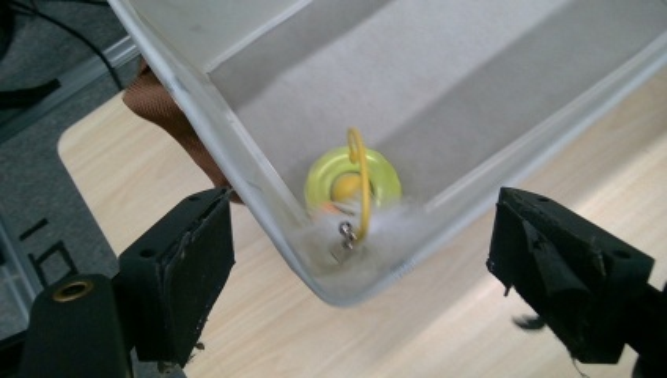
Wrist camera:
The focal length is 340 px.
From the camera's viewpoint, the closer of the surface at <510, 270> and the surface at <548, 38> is the surface at <510, 270>.
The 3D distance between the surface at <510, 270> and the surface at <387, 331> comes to 273 millimetres.
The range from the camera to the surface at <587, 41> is 362 millimetres.
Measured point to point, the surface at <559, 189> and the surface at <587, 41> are 164 millimetres apart.
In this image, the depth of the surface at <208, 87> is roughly 375 millimetres.
